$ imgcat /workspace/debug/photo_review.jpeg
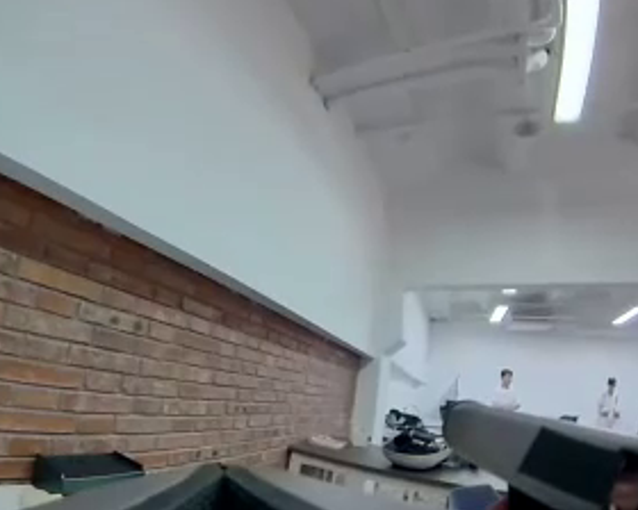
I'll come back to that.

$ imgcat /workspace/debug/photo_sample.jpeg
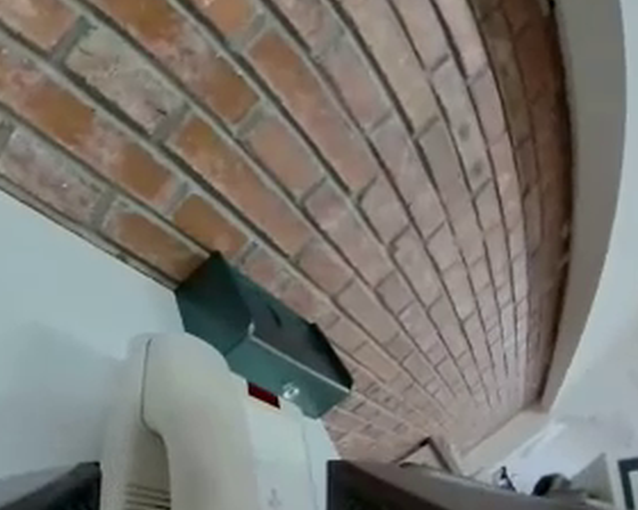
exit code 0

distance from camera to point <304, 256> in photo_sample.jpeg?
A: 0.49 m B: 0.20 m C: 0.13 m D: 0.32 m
A
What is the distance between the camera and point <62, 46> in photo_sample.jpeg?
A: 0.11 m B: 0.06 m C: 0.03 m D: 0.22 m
D
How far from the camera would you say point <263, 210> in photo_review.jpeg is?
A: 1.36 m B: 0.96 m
A
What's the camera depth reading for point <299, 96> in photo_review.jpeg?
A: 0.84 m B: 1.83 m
B
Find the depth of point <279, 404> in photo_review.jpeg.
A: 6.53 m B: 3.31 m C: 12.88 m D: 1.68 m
D
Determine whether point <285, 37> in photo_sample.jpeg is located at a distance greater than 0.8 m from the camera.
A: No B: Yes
A
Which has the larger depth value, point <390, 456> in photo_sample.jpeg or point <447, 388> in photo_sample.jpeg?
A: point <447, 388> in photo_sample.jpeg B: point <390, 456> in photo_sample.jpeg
B
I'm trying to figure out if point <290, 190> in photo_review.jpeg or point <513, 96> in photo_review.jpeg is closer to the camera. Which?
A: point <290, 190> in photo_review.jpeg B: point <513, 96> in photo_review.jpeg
A
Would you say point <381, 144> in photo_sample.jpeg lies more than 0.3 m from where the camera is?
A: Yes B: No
A
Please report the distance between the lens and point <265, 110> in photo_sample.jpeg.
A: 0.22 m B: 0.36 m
B
